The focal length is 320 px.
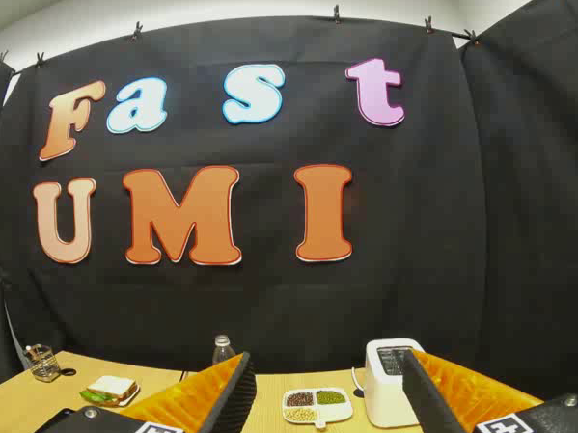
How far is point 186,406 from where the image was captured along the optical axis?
0.283 feet

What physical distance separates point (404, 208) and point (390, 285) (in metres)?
0.28

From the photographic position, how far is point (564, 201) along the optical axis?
0.61m

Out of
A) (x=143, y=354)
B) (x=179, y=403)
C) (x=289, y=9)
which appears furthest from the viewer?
(x=289, y=9)

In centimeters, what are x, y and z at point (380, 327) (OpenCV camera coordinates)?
(27.7, 39.1, 87.0)

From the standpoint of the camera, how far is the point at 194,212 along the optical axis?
87.4 cm

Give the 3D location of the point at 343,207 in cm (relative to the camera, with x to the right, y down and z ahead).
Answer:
(15.8, -2.9, 89.6)

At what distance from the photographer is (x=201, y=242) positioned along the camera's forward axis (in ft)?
2.85

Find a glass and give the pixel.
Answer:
(41, 363)

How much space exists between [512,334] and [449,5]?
1737 millimetres

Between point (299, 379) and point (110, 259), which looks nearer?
point (299, 379)

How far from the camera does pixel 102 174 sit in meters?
0.88

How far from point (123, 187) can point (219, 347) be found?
62.8cm

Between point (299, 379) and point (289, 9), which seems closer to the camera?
point (299, 379)

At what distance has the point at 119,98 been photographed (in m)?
0.91

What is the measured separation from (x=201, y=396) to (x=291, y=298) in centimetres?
79.6

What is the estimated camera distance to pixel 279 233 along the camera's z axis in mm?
882

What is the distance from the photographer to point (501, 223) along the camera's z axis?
851 millimetres
